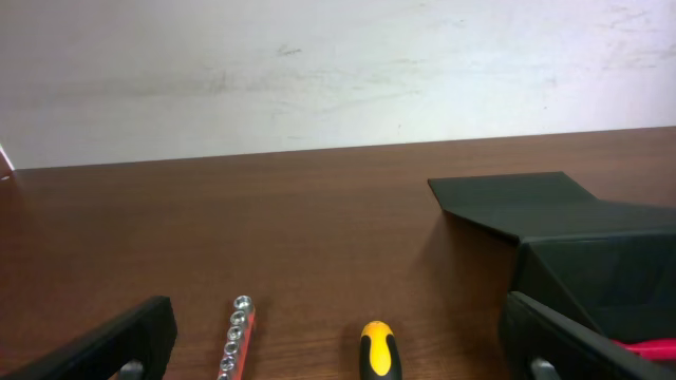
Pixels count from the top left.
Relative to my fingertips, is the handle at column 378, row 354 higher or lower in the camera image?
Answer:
lower
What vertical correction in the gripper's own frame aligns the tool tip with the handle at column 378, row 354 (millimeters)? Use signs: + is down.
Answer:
131
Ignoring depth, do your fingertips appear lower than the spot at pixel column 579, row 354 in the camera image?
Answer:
no
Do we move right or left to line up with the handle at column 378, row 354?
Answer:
right
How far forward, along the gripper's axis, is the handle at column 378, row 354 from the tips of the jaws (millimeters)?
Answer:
90
